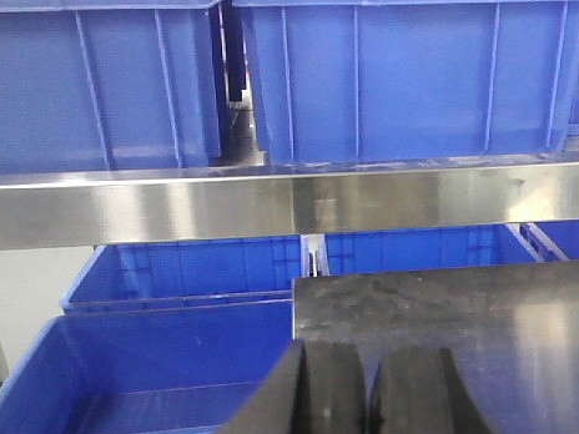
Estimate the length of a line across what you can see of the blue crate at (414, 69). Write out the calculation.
Real size ≈ 33.0 cm
Opposite edges: (249, 72), (576, 68)
Apparent size = sqrt((576 - 249)^2 + (72 - 68)^2) = 327 px
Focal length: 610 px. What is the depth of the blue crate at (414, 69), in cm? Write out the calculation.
Depth = focal length * real size / apparent size = 610 * 33.0 / 327 = 61.6 cm
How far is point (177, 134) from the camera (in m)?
0.58
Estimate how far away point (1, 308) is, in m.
1.57
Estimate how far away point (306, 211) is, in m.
0.57
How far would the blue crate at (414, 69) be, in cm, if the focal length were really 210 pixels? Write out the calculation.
Depth = focal length * real size / apparent size = 210 * 33.0 / 327 = 21.2 cm
